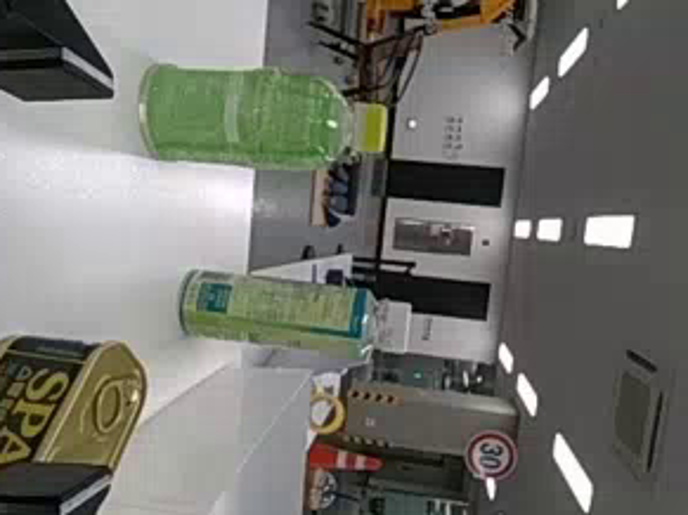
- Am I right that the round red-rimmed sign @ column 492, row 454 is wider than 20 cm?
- Yes
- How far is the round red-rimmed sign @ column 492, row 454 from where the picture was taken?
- 4658 mm
